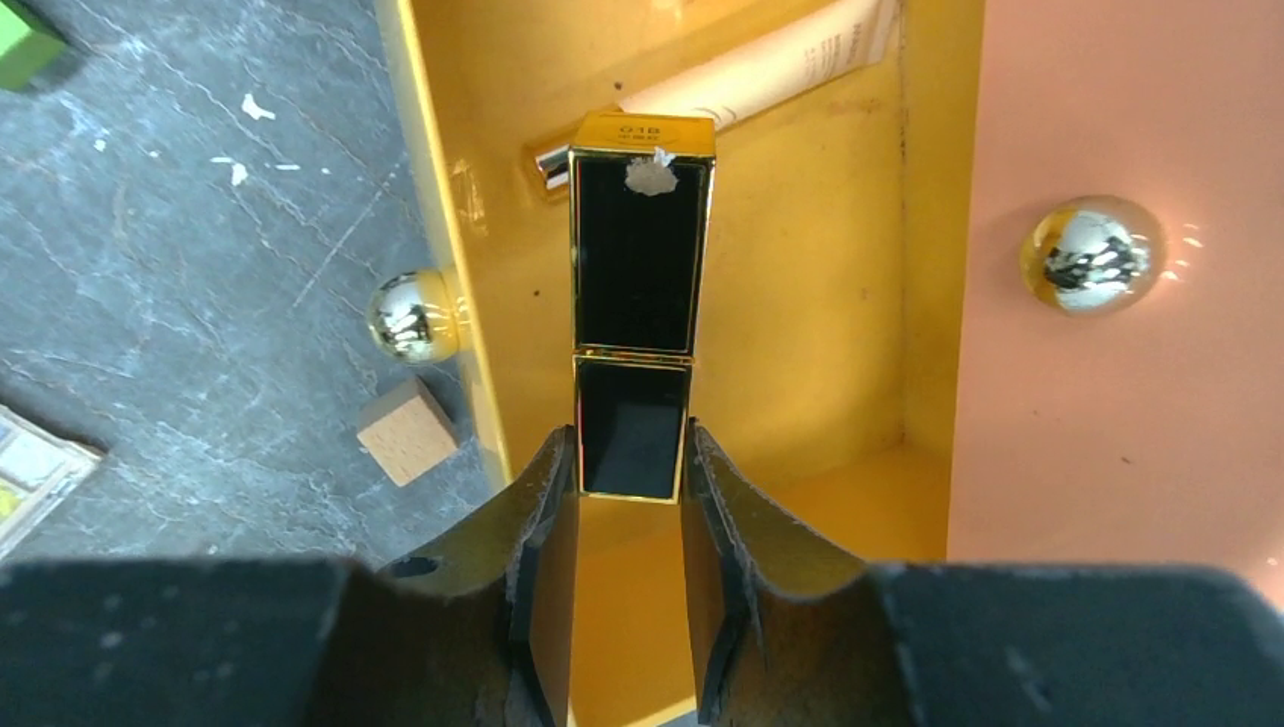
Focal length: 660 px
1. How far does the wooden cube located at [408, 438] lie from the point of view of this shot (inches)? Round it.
The wooden cube located at [408, 438] sits about 10 in away.
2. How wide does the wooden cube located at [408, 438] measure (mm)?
Something like 33 mm.
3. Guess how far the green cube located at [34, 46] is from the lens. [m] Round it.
Maybe 0.21 m.
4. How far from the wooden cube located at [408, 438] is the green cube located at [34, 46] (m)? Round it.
Around 0.17 m, point to point.
